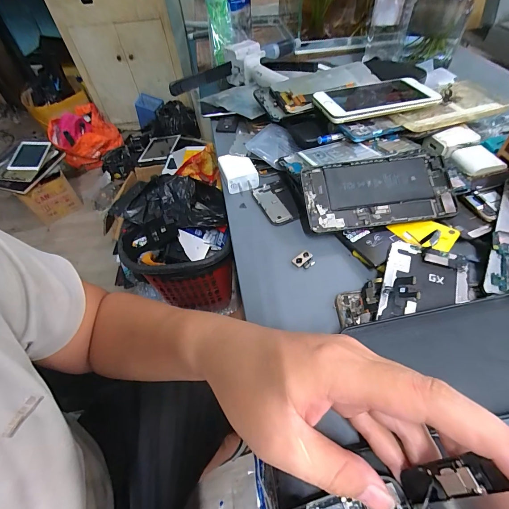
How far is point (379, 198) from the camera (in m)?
0.307
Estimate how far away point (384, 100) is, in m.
0.395
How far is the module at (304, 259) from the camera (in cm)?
29.9
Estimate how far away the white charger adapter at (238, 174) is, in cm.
37.7
